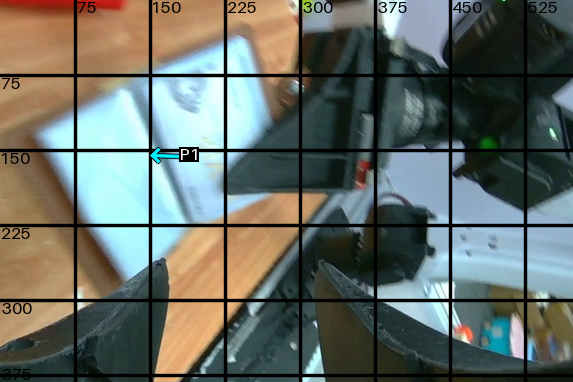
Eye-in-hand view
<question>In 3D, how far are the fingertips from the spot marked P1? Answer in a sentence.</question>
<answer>That's about 104 millimeters.</answer>
